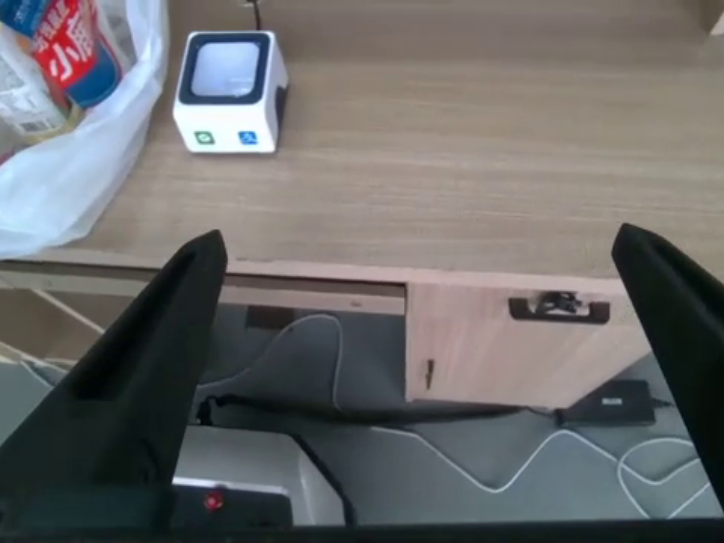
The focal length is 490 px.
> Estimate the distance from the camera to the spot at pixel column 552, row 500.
The picture puts the spot at pixel column 552, row 500 at a depth of 1023 millimeters.
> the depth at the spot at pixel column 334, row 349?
In this image, the depth of the spot at pixel column 334, row 349 is roughly 1120 millimeters.
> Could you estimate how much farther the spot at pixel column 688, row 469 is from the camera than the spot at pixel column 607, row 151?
The spot at pixel column 688, row 469 is more remote from the camera than the spot at pixel column 607, row 151 by 540 millimeters.
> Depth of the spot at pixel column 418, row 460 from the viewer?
The range from the camera to the spot at pixel column 418, row 460 is 1065 millimeters.
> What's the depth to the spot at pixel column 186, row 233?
In camera coordinates, the spot at pixel column 186, row 233 has a depth of 484 millimeters.
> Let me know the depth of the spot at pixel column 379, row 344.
The spot at pixel column 379, row 344 appears at a camera distance of 1119 millimeters.
